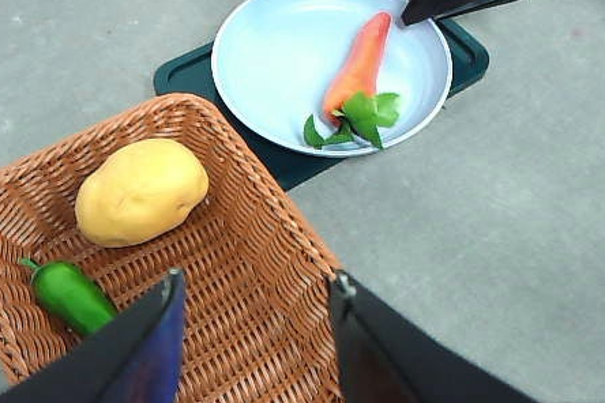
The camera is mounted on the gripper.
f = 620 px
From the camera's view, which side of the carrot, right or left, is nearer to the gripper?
Left
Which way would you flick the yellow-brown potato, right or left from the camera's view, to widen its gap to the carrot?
Left
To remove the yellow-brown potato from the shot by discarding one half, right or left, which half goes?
Left
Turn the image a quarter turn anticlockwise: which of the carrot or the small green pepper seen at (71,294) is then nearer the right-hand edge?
The small green pepper
